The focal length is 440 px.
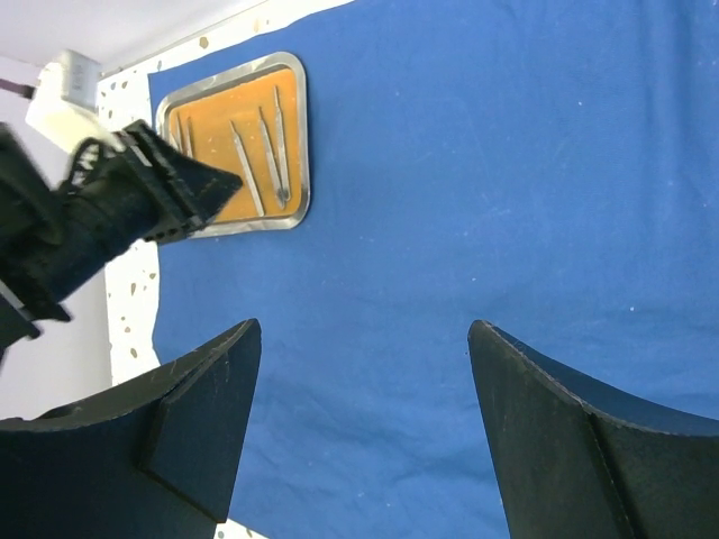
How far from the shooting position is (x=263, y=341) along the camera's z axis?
1.691ft

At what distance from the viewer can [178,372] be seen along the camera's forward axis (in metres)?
0.096

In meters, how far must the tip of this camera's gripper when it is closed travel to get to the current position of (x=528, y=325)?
0.245

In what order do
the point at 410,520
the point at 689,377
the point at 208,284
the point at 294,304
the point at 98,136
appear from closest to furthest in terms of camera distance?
the point at 689,377 < the point at 98,136 < the point at 410,520 < the point at 294,304 < the point at 208,284

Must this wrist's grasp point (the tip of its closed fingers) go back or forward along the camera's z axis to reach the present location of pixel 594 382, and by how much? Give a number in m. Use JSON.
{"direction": "back", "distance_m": 0.058}

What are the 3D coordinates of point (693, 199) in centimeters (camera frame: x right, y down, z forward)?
(21.7, -5.1, 29.1)

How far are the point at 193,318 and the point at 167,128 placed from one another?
25.5cm

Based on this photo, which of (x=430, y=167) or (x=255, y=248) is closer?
(x=430, y=167)

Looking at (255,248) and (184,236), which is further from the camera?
(255,248)

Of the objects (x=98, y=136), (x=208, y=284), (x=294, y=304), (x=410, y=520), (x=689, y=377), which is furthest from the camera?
(x=208, y=284)

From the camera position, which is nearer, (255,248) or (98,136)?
(98,136)

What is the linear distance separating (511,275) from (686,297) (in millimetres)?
119

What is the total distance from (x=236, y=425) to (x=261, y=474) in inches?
18.63

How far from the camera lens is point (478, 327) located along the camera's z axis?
0.463 feet

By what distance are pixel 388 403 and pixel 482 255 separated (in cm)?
16.9

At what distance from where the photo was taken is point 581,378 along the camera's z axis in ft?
0.304

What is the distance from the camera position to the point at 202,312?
0.575 metres

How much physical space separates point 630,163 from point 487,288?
0.139 meters

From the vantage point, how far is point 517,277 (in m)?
0.358

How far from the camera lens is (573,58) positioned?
326 millimetres

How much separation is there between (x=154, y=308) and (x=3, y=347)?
382 mm

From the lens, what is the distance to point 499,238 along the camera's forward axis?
1.194ft

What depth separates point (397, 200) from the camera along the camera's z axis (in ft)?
1.354

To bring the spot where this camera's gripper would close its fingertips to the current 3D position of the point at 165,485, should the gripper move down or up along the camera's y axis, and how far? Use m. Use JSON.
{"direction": "down", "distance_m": 0.021}

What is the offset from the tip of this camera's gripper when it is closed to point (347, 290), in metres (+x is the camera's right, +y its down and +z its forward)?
(-0.020, -0.004, 0.299)

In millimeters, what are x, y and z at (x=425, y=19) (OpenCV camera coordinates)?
(50, -227, 387)

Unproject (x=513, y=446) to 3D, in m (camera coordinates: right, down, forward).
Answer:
(0.035, 0.041, 0.106)
